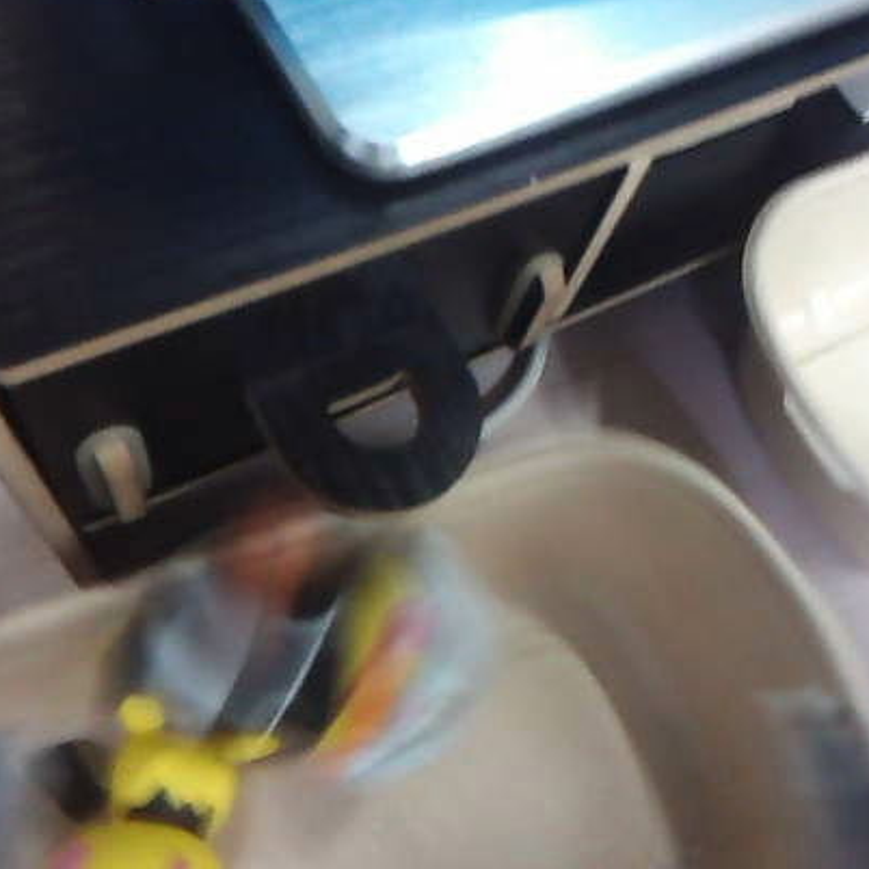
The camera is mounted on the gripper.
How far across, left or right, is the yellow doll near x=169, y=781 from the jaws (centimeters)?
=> left by 4.9
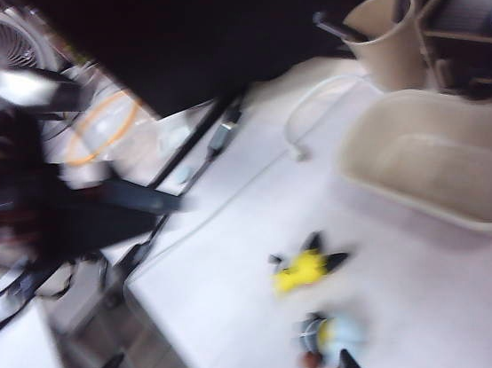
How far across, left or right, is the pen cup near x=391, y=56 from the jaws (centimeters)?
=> right by 11.8
